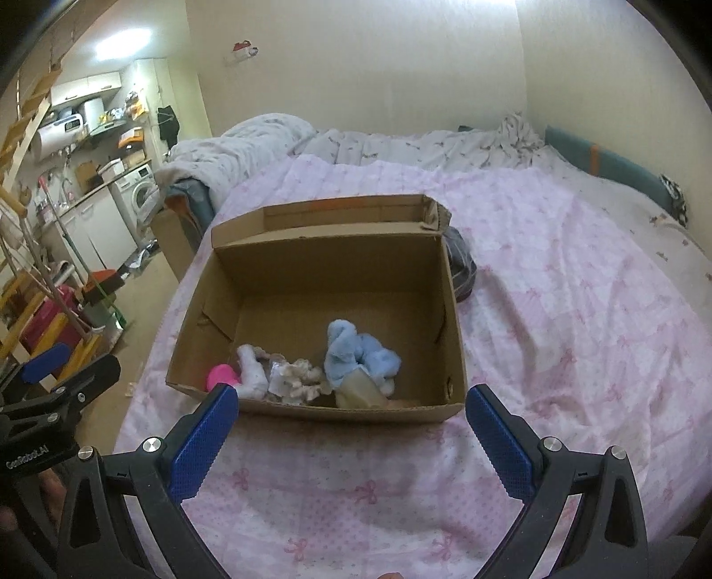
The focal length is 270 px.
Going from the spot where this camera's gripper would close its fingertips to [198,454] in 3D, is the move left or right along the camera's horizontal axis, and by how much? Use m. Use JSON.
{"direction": "left", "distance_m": 0.051}

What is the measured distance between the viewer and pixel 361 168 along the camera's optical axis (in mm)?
866

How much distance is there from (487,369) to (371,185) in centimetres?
61.5

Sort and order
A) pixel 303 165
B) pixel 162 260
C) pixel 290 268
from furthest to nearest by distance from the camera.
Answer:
pixel 162 260
pixel 303 165
pixel 290 268

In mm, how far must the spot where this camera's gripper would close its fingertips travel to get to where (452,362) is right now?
139

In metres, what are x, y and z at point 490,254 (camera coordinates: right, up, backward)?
(0.241, 0.097, -0.436)

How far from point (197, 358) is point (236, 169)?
2.025 feet

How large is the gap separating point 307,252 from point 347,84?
153.2 centimetres

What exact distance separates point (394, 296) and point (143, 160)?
326.5 cm

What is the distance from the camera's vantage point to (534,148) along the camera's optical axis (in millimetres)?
1017

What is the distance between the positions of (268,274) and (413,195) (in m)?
0.269

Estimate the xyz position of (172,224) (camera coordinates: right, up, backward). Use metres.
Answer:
(-0.646, 0.301, -0.791)

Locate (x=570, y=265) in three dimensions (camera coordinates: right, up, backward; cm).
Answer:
(38.6, 7.8, -37.1)

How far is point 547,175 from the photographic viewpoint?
2.470 feet

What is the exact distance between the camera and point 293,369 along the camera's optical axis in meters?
0.286

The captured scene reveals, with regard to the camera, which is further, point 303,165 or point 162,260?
point 162,260

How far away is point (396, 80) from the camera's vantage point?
1.171 meters

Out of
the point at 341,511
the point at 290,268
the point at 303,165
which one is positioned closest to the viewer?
the point at 341,511

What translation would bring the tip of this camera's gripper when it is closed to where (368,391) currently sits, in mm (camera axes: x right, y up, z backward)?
(12, -37, -108)

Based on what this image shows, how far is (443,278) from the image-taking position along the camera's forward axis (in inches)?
10.55

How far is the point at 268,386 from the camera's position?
0.961 feet

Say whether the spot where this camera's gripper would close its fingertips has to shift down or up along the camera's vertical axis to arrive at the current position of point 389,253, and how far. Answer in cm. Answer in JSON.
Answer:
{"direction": "up", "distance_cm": 10.0}

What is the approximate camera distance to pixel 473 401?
3.79 inches

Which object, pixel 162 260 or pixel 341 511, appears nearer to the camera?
pixel 341 511

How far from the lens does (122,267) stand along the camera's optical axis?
192.6cm

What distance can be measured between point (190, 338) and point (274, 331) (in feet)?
0.388

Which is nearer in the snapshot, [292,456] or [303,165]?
[292,456]
